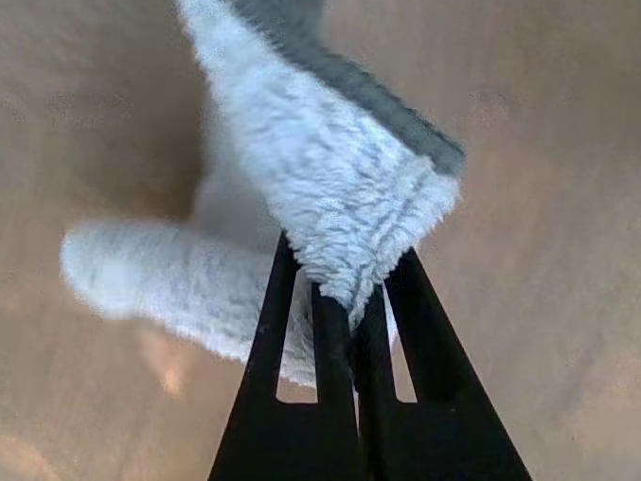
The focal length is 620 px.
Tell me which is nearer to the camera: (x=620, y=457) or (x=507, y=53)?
(x=507, y=53)

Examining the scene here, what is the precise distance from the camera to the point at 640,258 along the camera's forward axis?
407mm

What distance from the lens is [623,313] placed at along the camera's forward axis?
1.377ft

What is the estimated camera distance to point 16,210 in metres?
0.33

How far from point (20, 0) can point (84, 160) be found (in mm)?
84

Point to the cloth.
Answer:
(333,181)

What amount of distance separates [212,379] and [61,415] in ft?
0.34

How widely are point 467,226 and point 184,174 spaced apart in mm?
172

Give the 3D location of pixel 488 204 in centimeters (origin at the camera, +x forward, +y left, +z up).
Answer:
(37.5, -10.0, 2.1)

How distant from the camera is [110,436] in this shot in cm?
39.6

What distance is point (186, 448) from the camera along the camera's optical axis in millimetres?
399

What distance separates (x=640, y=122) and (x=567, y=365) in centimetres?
16.7

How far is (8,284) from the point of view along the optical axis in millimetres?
354

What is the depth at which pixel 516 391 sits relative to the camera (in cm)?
42.8

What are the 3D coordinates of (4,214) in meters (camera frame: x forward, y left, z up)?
(0.331, 0.175, 0.014)

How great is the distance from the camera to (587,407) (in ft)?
1.48
